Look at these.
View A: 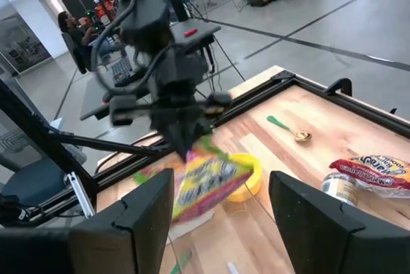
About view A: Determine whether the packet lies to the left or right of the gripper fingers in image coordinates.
Right.
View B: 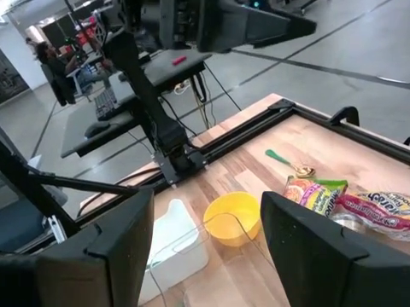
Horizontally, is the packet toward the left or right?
Right.
